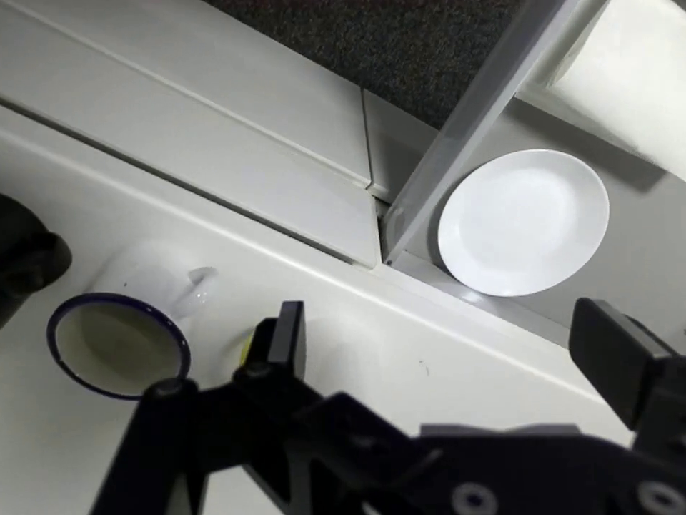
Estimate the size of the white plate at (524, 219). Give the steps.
Real span ≈ 18.8 cm
Opposite edges: (440, 250), (606, 194)
Span in pixels = sqrt((606 - 440)^2 + (250 - 194)^2) = 175 px
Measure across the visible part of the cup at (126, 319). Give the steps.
Real span ≈ 11.3 cm
Opposite edges: (102, 394), (153, 241)
Span in pixels = sqrt((153 - 102)^2 + (394 - 241)^2) = 161 px
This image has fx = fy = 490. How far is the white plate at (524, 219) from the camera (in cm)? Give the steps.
Depth = focal length * real span / span in pixels = 490 * 18.8 / 175 = 52.6 cm
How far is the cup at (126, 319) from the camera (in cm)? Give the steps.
Depth = focal length * real span / span in pixels = 490 * 11.3 / 161 = 34.4 cm
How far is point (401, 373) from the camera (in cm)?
43.6
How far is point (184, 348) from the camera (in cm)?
32.1
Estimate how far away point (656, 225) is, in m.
0.574
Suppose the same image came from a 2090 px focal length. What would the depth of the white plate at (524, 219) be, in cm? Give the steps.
Depth = focal length * real span / span in pixels = 2090 * 18.8 / 175 = 224.5 cm
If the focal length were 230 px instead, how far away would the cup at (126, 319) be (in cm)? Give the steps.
Depth = focal length * real span / span in pixels = 230 * 11.3 / 161 = 16.1 cm
